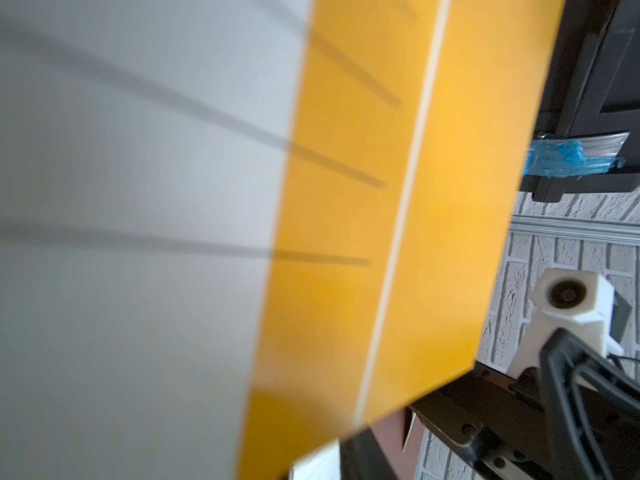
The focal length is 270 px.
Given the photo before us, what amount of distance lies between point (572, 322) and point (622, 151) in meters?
0.17

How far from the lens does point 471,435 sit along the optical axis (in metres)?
0.17

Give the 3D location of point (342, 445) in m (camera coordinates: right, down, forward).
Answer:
(0.006, 0.056, 0.077)

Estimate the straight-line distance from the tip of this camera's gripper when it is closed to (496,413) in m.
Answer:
0.15

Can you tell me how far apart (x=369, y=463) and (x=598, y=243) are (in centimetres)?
90.0

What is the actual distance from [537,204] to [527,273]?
162 millimetres

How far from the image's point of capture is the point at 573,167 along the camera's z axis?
266 mm

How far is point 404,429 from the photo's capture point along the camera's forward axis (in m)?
0.36

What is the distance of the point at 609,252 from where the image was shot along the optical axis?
0.66 metres

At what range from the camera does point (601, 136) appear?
0.24m

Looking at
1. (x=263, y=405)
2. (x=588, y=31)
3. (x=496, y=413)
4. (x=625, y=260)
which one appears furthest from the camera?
(x=625, y=260)

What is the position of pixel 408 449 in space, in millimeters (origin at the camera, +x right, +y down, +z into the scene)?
(142, 316, 430)

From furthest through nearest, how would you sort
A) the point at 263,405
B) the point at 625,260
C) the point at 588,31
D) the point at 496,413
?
the point at 625,260 → the point at 588,31 → the point at 496,413 → the point at 263,405

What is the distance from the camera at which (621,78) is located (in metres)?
0.21

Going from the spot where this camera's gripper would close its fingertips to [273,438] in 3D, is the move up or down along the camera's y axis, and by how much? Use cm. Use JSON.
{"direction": "up", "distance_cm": 2.4}

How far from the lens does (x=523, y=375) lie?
184mm

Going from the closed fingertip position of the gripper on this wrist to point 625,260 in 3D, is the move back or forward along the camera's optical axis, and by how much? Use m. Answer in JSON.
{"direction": "forward", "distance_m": 0.551}

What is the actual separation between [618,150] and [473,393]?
0.780 feet

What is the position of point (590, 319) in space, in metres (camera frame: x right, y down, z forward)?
(0.171, 0.048, 0.177)

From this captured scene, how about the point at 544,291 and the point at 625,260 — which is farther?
the point at 625,260

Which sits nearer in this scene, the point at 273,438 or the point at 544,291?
the point at 273,438

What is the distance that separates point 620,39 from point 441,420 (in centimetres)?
26.4

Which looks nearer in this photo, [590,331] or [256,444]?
[256,444]

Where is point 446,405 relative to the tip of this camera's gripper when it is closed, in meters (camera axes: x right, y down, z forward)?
(0.089, 0.052, 0.089)

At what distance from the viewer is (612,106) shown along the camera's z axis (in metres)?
0.23

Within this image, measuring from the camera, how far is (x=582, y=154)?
25.4 cm
